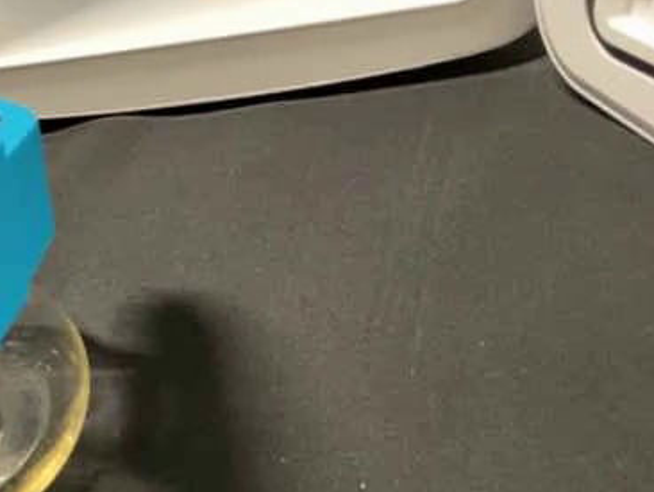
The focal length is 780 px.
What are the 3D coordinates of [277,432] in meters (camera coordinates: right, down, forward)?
(-0.012, 0.046, 0.190)

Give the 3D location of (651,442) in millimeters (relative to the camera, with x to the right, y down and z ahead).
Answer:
(71, 43, 179)

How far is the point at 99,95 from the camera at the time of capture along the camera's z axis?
0.301 metres

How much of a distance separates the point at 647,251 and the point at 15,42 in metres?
0.241

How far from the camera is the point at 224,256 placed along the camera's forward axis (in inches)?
9.44

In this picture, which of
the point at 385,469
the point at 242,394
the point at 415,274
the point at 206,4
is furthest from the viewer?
the point at 206,4

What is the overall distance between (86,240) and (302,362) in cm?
9.4

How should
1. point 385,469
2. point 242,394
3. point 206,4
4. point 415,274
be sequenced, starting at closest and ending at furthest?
point 385,469 → point 242,394 → point 415,274 → point 206,4

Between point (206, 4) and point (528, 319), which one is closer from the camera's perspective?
point (528, 319)

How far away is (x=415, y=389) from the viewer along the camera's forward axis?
0.641 ft

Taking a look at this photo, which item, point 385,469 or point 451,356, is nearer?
point 385,469

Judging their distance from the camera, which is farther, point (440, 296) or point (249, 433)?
point (440, 296)

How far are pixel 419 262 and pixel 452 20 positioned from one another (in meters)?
0.106

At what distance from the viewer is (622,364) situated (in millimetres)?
195

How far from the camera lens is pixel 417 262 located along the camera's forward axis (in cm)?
22.9

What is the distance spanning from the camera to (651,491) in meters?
0.170

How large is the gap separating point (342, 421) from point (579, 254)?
0.276ft

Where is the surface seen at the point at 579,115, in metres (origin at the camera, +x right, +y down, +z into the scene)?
(0.083, -0.043, 0.272)

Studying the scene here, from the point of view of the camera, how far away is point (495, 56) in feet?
1.006

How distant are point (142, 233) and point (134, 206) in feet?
0.050

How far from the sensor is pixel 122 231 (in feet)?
0.834

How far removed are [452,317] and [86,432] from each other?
101mm

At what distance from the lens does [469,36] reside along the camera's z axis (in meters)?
0.294
